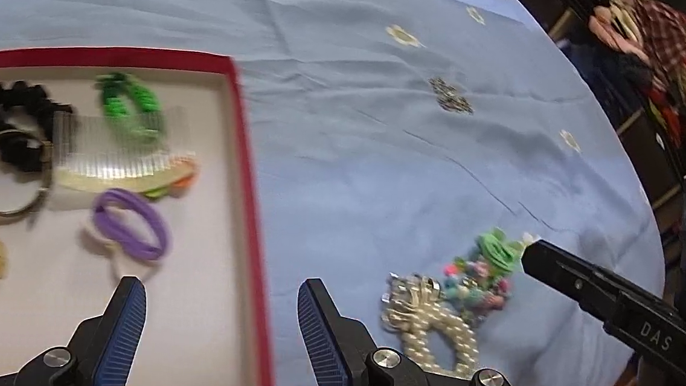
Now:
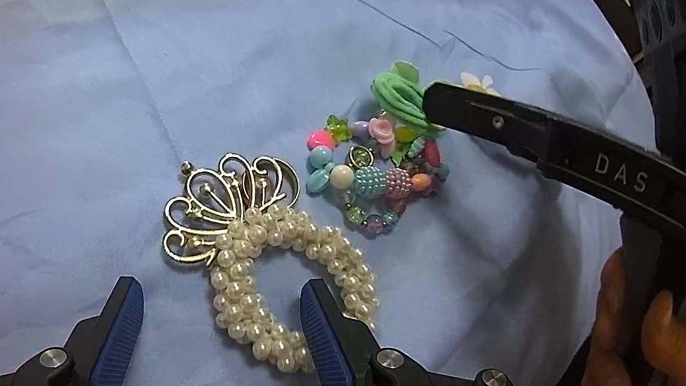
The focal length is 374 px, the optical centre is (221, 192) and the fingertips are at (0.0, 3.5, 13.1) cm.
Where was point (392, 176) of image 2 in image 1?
[485, 295]
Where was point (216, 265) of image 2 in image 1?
[407, 332]
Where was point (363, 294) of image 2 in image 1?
[469, 364]
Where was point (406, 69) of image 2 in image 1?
[498, 232]
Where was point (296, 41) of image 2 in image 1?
[441, 204]
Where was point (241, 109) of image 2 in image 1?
[415, 243]
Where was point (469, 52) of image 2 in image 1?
[530, 218]
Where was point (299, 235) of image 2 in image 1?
[445, 322]
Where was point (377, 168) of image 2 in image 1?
[478, 290]
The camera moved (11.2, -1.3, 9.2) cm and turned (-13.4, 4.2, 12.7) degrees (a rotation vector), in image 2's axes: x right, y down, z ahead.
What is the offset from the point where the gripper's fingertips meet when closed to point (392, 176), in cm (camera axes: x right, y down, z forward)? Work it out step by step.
Same point in image 1: (485, 295)
Lens distortion: too large to triangulate
Estimated depth ≈ 14.3 cm
Right of the camera ≈ 7.0 cm
Down from the camera ≈ -0.7 cm
From the fingertips = (right, down, depth) - fingertips = (7.0, -0.7, 14.3) - (0.0, 3.5, 13.1) = (7.0, -4.2, 1.2) cm
Would closing now pinch that exact spot? no
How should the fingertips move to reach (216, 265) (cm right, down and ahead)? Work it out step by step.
Same point in image 1: (407, 332)
Lens distortion: too large to triangulate
Estimated depth ≈ 12.6 cm
Right of the camera = (x - centre x) · depth / focal length = (216 - 221) · 12.6 / 374 = -0.2 cm
Down from the camera = (y - centre y) · depth / focal length = (265 - 192) · 12.6 / 374 = 2.5 cm
From the fingertips = (right, down, depth) - fingertips = (-0.2, 2.5, 12.6) - (0.0, 3.5, 13.1) = (-0.2, -1.0, -0.5) cm
Would closing now pinch that exact spot? maybe
